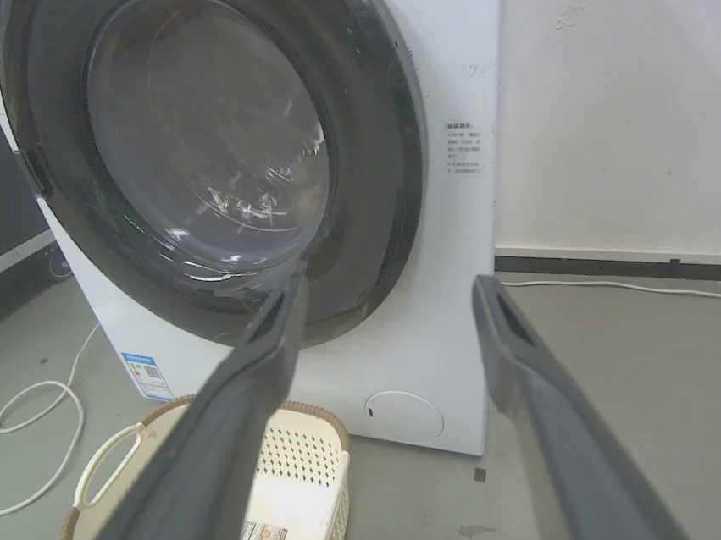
Prompt: Looking at this photo, is the spot at <440, 416> farther from the camera than the spot at <517, 241>?
(A) No
(B) Yes
Response: A

Prompt: Looking at this photo, is the spot at <168, 162> farther from the camera than the spot at <304, 146>?
(A) Yes
(B) No
Response: A

Prompt: Looking at this photo, is the spot at <421, 399> farther from the camera than the spot at <665, 394>?
(A) No
(B) Yes
Response: A

Prompt: For this image, determine the depth of the spot at <235, 461>.
(A) 20.5 cm
(B) 6.7 cm
(C) 3.8 cm
(D) 11.7 cm
Response: B

Prompt: In three-dimensional space, how far apart are the spot at <168, 162> and the spot at <440, 416>?
(A) 48.5 cm
(B) 11.4 cm
(C) 23.5 cm
Response: A

Prompt: Distance, the spot at <517, 241> to the spot at <421, 399>?
(A) 133.6 cm
(B) 56.4 cm
(C) 86.8 cm
(D) 205.5 cm
Response: B

